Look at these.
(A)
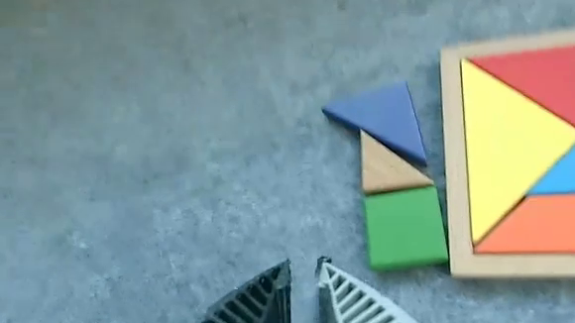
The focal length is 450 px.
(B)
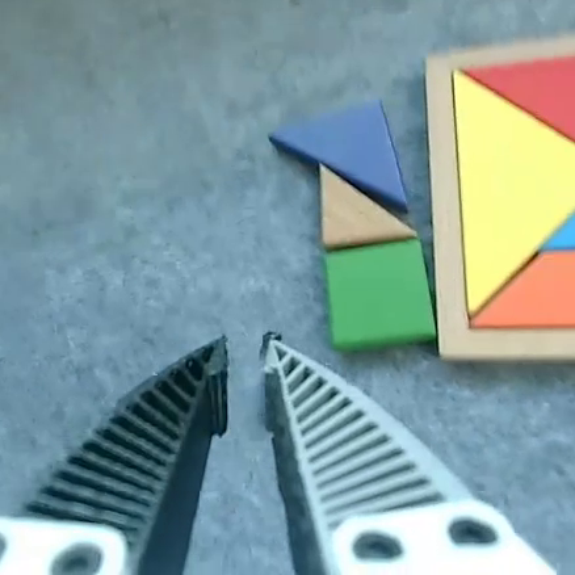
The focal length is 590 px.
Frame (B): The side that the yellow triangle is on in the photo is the right.
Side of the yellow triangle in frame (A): right.
